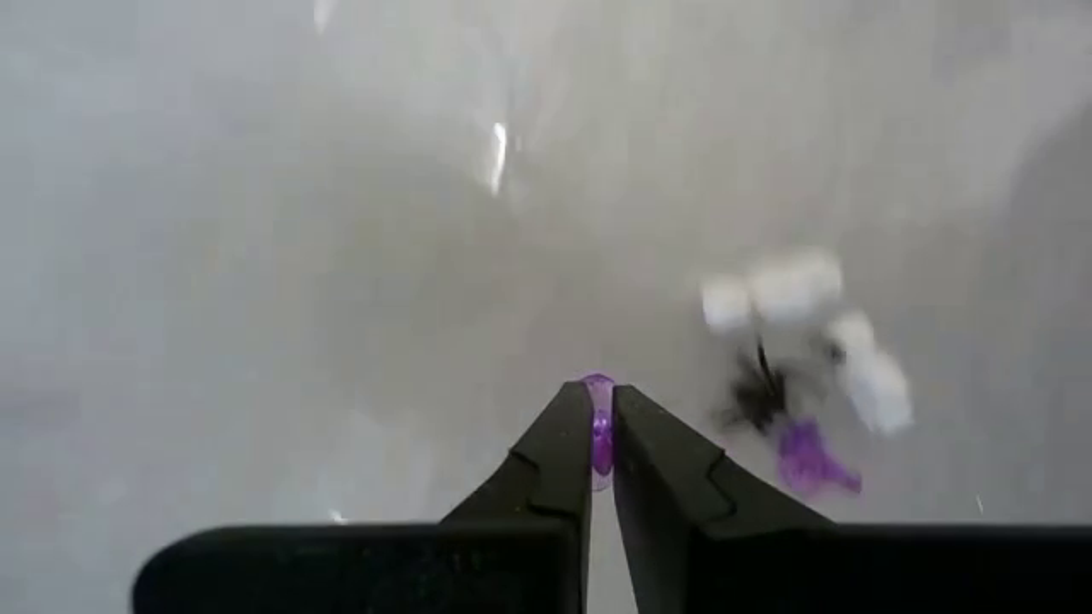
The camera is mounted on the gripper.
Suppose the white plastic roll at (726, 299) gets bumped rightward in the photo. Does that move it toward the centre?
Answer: No.
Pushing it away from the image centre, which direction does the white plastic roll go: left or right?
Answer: Right.
